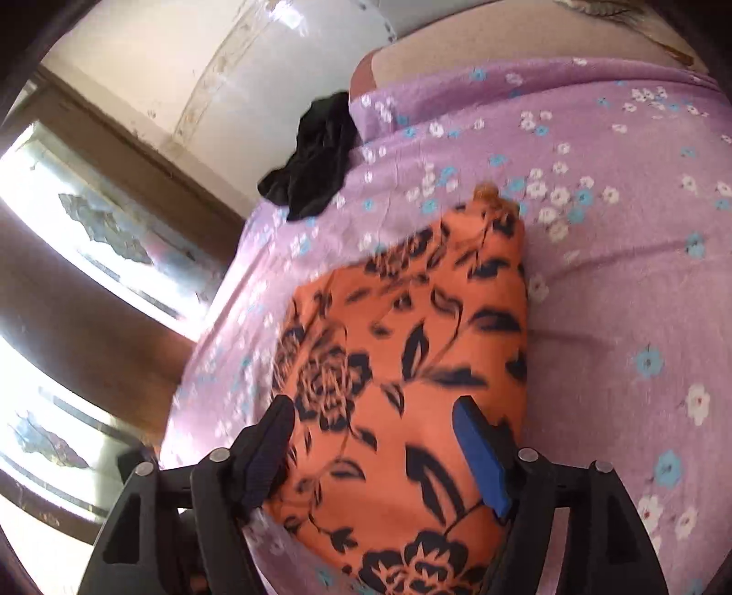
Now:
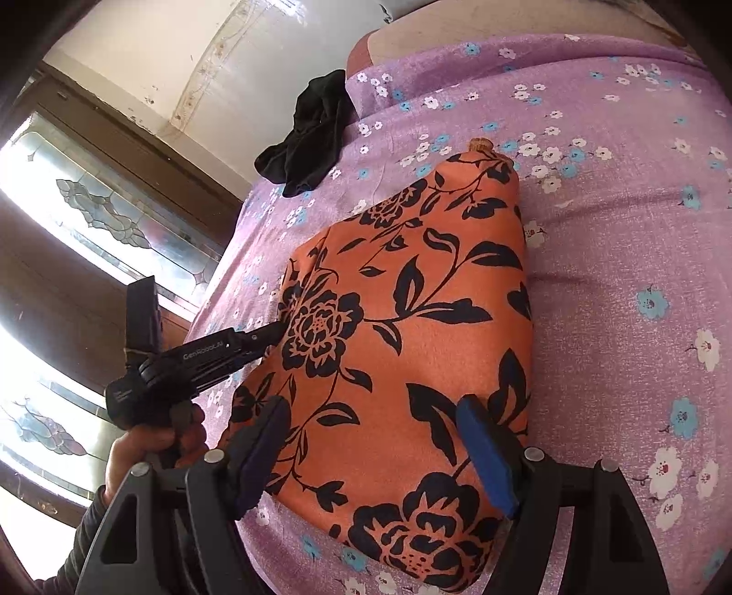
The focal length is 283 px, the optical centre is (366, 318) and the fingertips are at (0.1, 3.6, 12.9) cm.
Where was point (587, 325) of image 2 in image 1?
[583, 384]
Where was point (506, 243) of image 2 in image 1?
[507, 306]
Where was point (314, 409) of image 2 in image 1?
[327, 462]
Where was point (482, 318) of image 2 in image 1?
[480, 386]
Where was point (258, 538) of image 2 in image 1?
[272, 565]
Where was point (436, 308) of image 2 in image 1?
[439, 374]
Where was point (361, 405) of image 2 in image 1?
[368, 463]
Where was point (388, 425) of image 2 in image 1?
[390, 483]
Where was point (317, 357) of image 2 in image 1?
[329, 413]
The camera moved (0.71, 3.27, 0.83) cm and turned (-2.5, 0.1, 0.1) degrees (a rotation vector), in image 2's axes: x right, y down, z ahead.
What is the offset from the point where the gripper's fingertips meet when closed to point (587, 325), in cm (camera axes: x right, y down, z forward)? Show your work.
In image 1: (583, 384)
Lens distortion: too large to triangulate
Estimated depth ≈ 13.5 cm
Right of the camera ≈ 13.6 cm
Down from the camera ≈ 0.5 cm
From the fingertips = (right, down, depth) - fingertips = (13.6, 0.5, 13.5) - (0.1, 3.6, 12.9) = (13.5, -3.1, 0.6) cm
Is that point where the fingertips would close? no
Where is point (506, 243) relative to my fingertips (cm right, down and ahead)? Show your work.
In image 1: (507, 306)
Lens distortion: too large to triangulate
Estimated depth ≈ 14.8 cm
Right of the camera ≈ 8.3 cm
Down from the camera ≈ -4.4 cm
From the fingertips = (right, down, depth) - fingertips = (8.3, -4.4, 14.8) - (0.1, 3.6, 12.9) = (8.2, -8.0, 1.9) cm
Is that point where the fingertips would close? no
